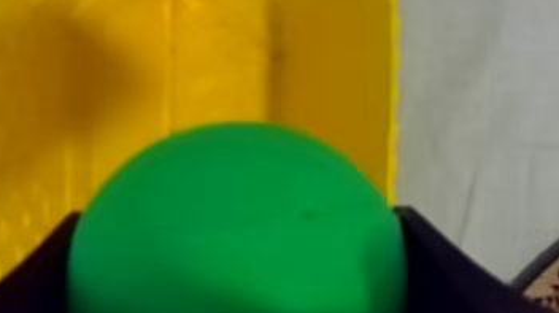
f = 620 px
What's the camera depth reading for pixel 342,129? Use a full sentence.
The depth at pixel 342,129 is 303 mm.
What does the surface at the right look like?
It is a plain, pale grey-white surface with faint creases or marks.
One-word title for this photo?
Green
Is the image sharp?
No, it's blurry
